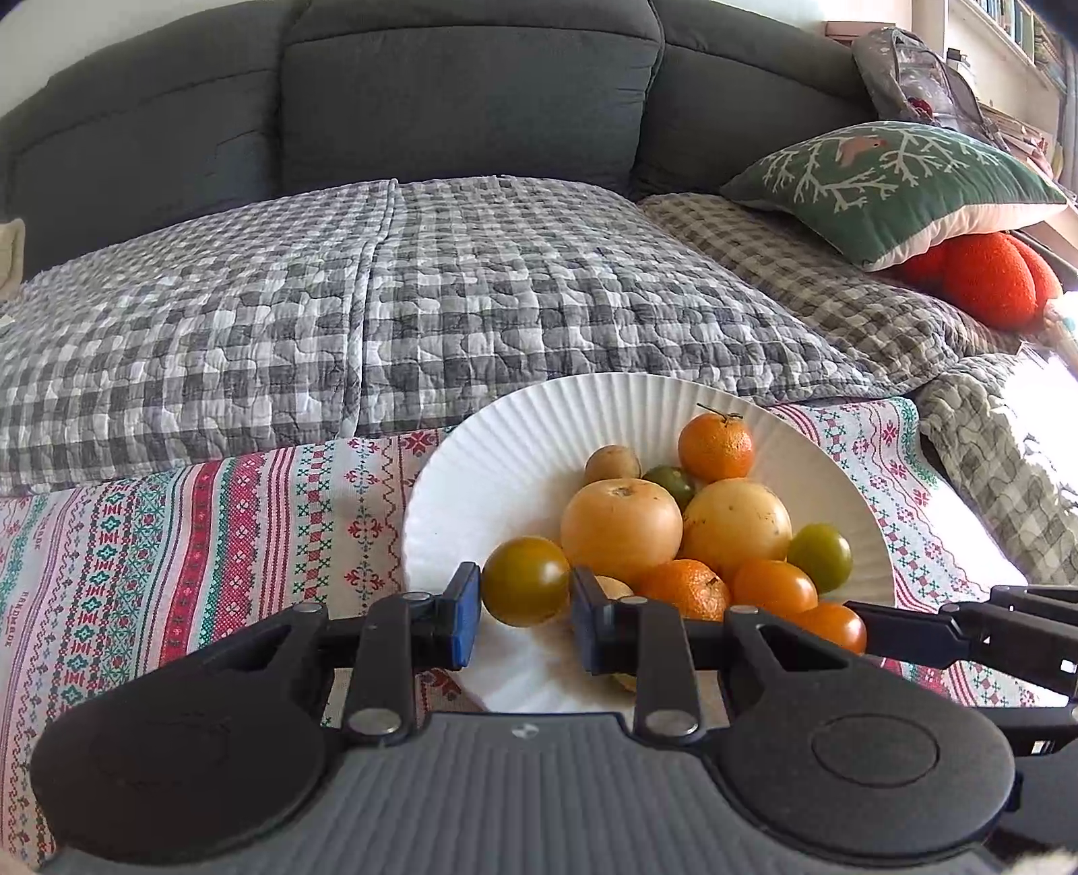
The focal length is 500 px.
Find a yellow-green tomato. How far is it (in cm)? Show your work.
Pixel: (525, 575)
Edges: (524, 537), (524, 626)
Size in pixels = 626 − 537 = 89 px
Real size ≈ 2.7 cm
Depth = focal length × real size / size in pixels = 500 × 2.7 / 89 = 15.2 cm
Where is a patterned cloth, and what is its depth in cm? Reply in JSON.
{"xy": [125, 575], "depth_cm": 19.7}
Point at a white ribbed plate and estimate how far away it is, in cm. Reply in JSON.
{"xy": [503, 478], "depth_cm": 22.8}
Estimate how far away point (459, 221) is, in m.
0.481
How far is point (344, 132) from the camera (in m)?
0.588
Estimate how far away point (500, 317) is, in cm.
30.2
